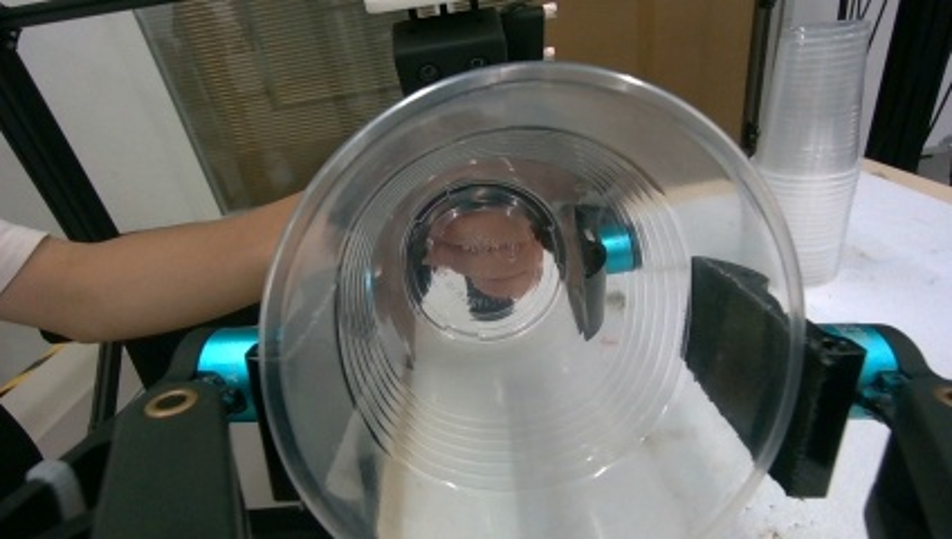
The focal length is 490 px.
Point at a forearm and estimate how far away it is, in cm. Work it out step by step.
Pixel: (158, 279)
Edges: (144, 232), (161, 331)
Apparent size = sqrt((161 - 144)^2 + (331 - 232)^2) = 100 px
Real size: about 7.9 cm
Distance from the camera = focal length * real size / apparent size = 490 * 7.9 / 100 = 38.7 cm
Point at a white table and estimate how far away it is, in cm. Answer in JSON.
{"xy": [896, 270], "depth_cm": 37.1}
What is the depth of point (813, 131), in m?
0.33
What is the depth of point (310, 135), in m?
2.37
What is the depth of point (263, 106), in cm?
227.9
